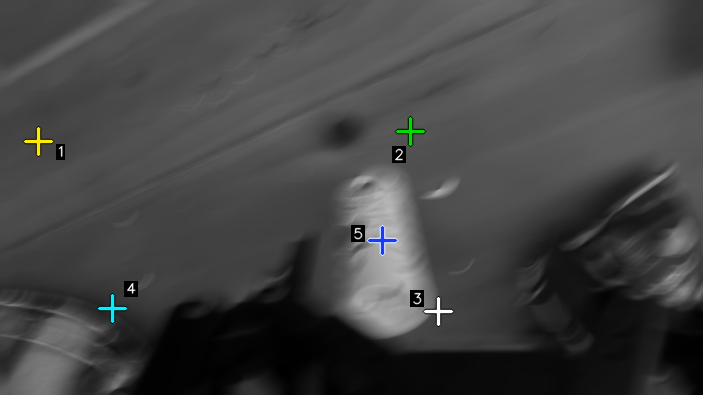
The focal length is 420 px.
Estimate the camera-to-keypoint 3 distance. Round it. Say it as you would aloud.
thirty-five centimetres
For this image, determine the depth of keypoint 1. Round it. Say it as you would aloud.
twenty-four centimetres
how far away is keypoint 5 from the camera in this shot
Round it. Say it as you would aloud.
twenty-one centimetres
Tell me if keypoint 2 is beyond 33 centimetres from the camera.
no
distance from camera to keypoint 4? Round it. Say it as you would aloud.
thirty-three centimetres
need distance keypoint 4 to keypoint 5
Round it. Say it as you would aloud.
twenty-four centimetres
